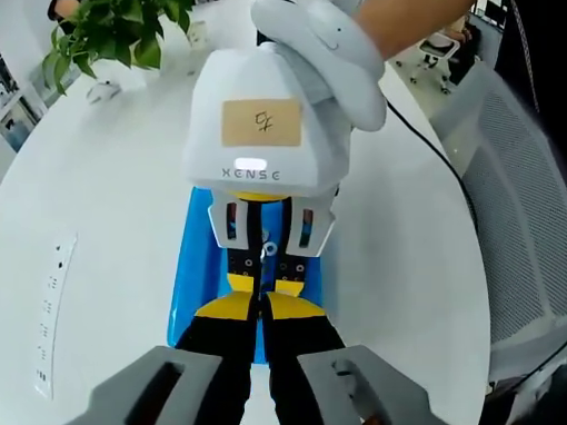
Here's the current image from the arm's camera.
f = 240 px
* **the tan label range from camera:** 7 centimetres.
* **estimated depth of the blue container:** 22 centimetres.
